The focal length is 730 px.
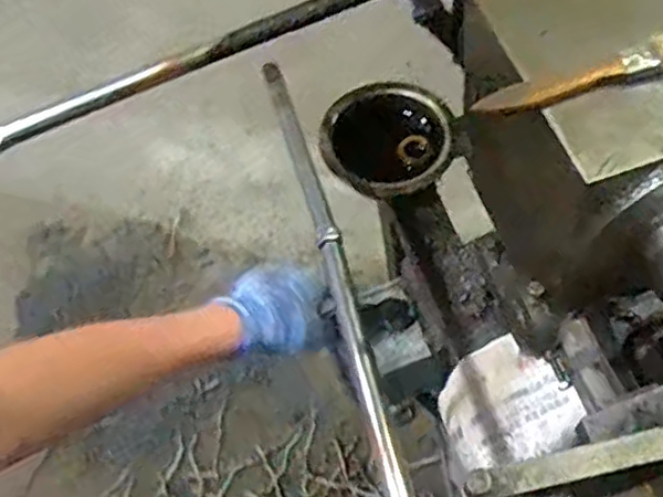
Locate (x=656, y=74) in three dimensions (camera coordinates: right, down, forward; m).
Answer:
(0.188, -0.100, 0.394)

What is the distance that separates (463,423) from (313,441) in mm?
760

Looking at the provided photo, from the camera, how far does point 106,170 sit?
67.42 inches

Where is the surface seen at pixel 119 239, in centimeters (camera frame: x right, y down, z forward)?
(-45.1, -2.5, 166.5)

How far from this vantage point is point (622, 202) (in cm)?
38.5

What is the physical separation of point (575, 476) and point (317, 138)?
409 millimetres

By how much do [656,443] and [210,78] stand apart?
1328mm

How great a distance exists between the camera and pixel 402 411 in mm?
1370

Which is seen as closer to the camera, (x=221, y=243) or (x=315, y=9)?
(x=315, y=9)

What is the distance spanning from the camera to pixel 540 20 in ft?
1.409

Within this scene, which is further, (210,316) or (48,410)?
(210,316)

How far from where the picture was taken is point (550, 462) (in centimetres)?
42.9

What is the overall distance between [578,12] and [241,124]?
1278 mm

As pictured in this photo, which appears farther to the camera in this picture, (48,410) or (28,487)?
(28,487)

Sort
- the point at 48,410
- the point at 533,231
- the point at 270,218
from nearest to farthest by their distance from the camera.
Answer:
the point at 48,410 < the point at 533,231 < the point at 270,218

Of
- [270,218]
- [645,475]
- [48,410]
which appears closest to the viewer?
[645,475]

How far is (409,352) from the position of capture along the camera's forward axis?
71.7cm

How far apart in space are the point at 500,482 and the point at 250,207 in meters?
1.283

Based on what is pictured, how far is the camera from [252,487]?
1337 mm

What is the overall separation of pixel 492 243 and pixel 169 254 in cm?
104.0

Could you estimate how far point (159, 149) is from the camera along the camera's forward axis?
66.86 inches

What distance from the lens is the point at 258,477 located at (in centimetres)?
134.6

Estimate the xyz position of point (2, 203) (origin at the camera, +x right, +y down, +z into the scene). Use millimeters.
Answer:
(-703, -103, 1696)
